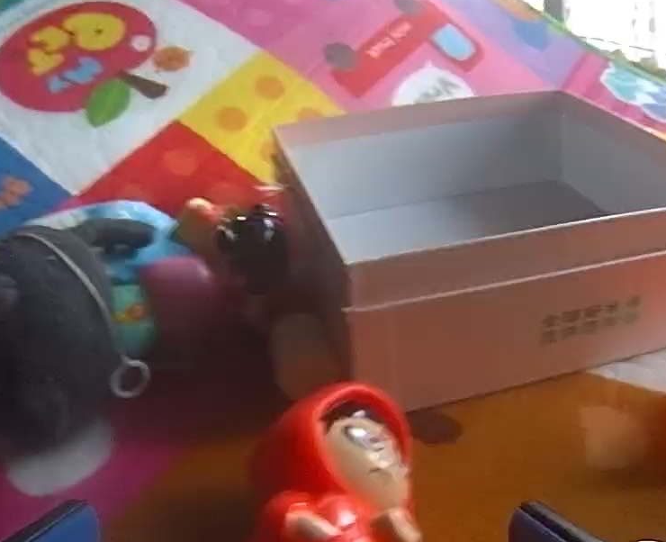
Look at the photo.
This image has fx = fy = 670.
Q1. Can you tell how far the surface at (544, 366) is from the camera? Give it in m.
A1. about 0.267 metres

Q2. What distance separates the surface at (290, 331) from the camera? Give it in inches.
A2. about 11.1 inches

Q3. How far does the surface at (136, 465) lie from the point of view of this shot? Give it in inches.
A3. about 10.0 inches

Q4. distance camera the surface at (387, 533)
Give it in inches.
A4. about 6.4 inches

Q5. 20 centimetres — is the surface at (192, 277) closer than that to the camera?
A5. no

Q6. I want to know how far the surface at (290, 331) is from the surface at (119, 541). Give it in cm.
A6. about 11.2 centimetres

